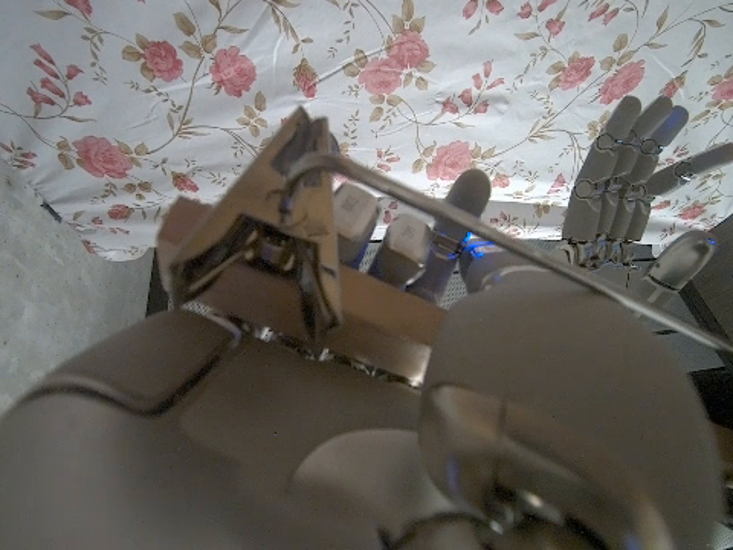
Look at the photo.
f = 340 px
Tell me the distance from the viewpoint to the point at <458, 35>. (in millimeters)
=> 456 millimeters.
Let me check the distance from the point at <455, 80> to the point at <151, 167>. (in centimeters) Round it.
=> 49 centimeters.
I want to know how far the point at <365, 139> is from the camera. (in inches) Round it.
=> 22 inches.
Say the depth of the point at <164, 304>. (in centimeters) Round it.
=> 116 centimeters.
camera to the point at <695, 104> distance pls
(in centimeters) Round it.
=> 65 centimeters.
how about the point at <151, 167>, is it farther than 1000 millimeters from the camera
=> No.
